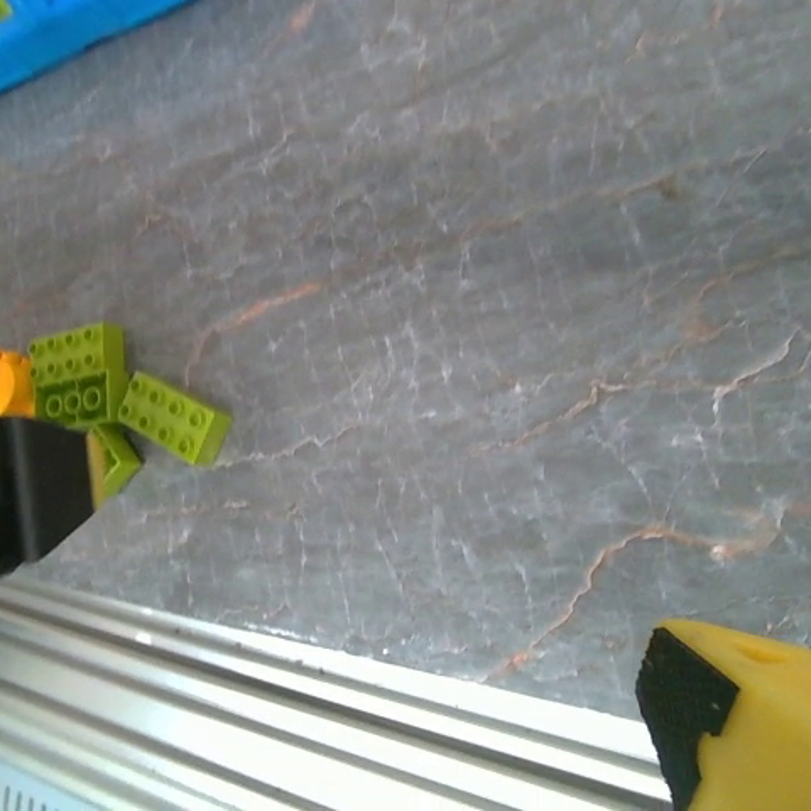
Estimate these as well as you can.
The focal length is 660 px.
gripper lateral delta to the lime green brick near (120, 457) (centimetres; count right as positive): -11.1
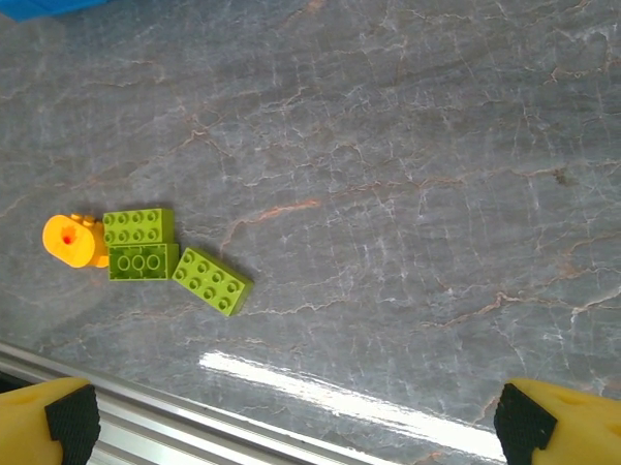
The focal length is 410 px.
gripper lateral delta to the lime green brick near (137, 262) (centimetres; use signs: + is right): -14.2
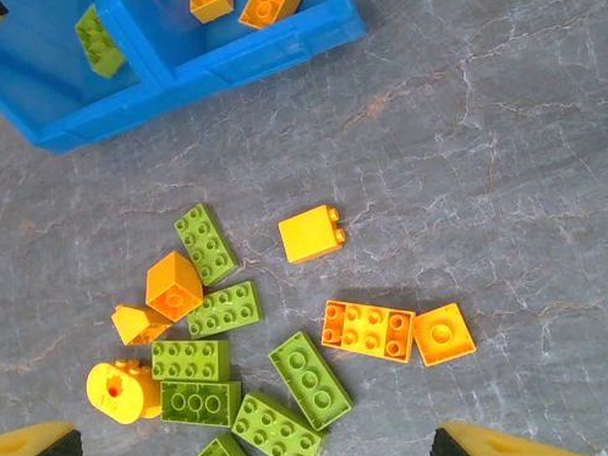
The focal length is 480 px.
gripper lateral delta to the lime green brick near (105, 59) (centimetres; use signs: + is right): -14.0
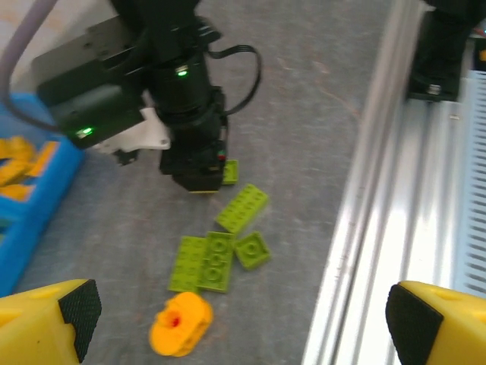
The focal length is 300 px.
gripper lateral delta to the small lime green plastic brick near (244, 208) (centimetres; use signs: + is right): 0.1
